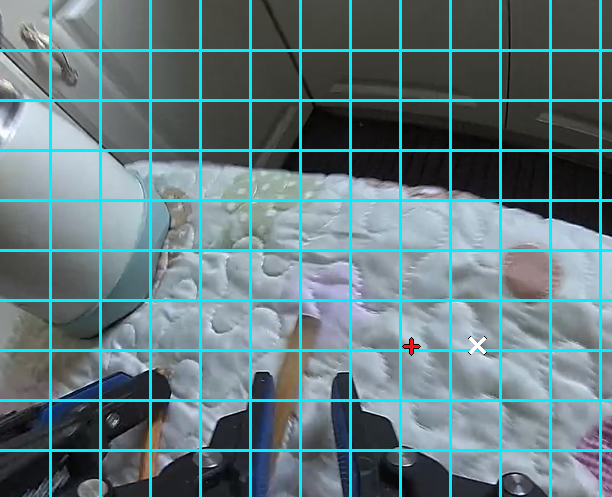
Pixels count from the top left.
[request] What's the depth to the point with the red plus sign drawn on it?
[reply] 5.2 inches
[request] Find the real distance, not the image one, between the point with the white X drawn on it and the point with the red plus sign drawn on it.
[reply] 1.0 inches
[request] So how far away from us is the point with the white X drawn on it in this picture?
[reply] 4.9 inches
